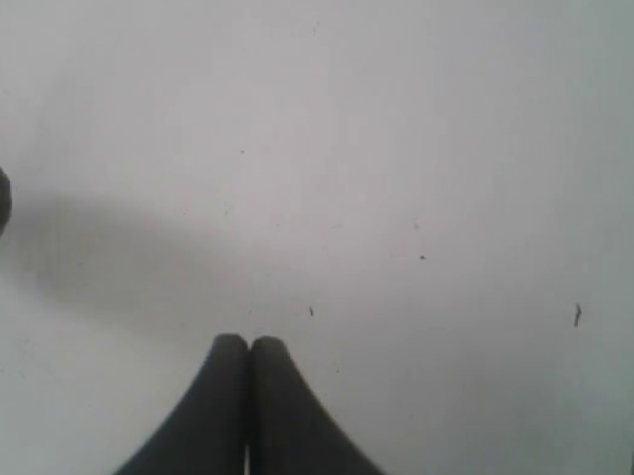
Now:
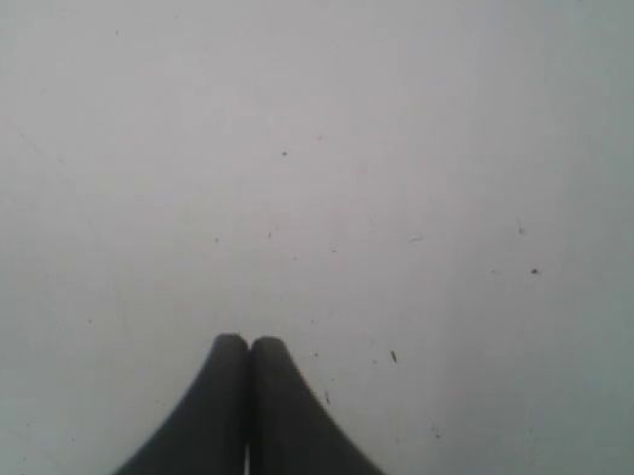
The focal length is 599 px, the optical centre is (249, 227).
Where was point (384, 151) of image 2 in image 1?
[323, 160]
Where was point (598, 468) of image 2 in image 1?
[452, 408]
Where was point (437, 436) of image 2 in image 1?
[338, 376]
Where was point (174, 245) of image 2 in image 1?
[155, 218]
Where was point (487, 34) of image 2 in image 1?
[411, 77]
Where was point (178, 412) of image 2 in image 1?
on the gripper
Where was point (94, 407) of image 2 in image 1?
[83, 335]
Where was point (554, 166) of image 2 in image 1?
[448, 184]
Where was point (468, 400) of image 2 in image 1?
[364, 352]
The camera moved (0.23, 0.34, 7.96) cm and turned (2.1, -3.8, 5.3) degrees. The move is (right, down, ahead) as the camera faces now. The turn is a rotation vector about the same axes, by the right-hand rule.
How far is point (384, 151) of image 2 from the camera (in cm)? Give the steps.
Same point in image 1: (323, 160)
Lens distortion: small
Without the rotation = (323, 160) rotated by (-2.1, 3.8, -5.3) degrees = (358, 173)
Parallax in x = 358 - 384 = -26 px
Pixels from centre = 358 - 249 = 109 px
Depth = (focal length × move right - pixels from centre × move ahead) / parallax = (599 × 0.23 - 109 × 7.96) / (-26) = (137.77 - 867.64) / (-26) = -729.87 / (-26) = 28.1 cm
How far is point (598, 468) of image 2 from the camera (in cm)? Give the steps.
Same point in image 1: (452, 408)
Lens distortion: small
Without the rotation = (452, 408) rotated by (-2.1, 3.8, -5.3) degrees = (518, 415)
Parallax in x = 518 - 598 = -80 px
Pixels from centre = 518 - 249 = 269 px
Depth = (focal length × move right - pixels from centre × move ahead) / parallax = (599 × 0.23 - 269 × 7.96) / (-80) = (137.77 - 2141.24) / (-80) = -2003.47 / (-80) = 25.0 cm
